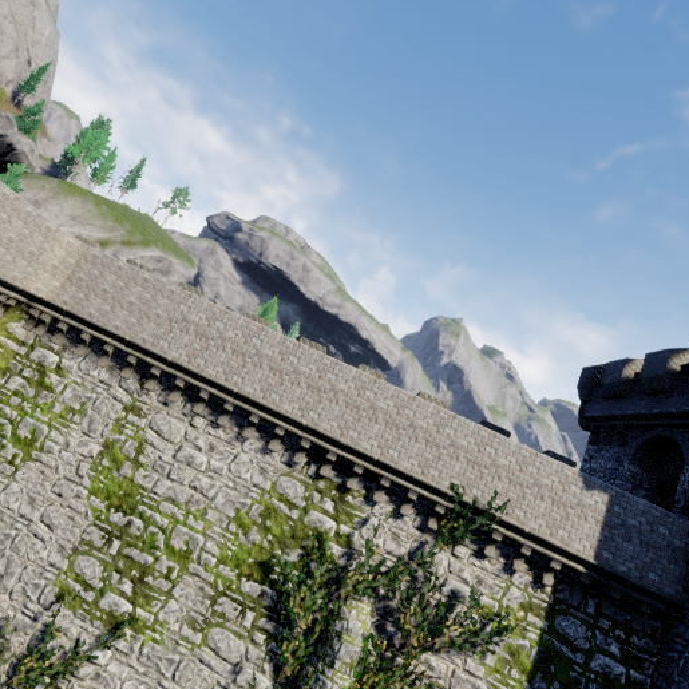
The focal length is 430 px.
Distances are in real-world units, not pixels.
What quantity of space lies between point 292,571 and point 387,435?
5455 millimetres

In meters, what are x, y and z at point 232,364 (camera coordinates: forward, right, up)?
(15.27, -4.12, -0.68)

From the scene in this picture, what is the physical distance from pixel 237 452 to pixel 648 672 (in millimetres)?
14797

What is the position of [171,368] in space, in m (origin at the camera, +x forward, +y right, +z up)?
(15.21, -6.33, -0.83)

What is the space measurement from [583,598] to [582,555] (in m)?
1.52

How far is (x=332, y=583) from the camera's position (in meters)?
14.7

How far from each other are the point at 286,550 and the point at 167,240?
198 ft

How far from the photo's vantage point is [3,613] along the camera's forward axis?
13.7 meters

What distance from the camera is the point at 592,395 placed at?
23.5m

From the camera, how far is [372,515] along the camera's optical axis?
15.2 meters

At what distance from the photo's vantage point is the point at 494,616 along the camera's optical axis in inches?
591

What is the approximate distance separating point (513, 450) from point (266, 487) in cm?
860

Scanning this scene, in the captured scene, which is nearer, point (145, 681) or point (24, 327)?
point (145, 681)

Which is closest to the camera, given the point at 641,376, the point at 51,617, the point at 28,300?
the point at 51,617

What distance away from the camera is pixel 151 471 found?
1484cm

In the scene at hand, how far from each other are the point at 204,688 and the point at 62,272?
585 inches

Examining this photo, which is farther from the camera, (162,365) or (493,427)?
(493,427)

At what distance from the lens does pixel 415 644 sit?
1429 cm

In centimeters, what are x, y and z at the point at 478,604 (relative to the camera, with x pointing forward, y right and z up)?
(1468, 416, -818)

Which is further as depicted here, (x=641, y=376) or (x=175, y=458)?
(x=641, y=376)

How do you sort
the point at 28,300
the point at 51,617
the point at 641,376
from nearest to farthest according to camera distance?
the point at 51,617 → the point at 28,300 → the point at 641,376

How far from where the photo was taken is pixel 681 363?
61.2 feet

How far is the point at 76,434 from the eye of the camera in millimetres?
14840
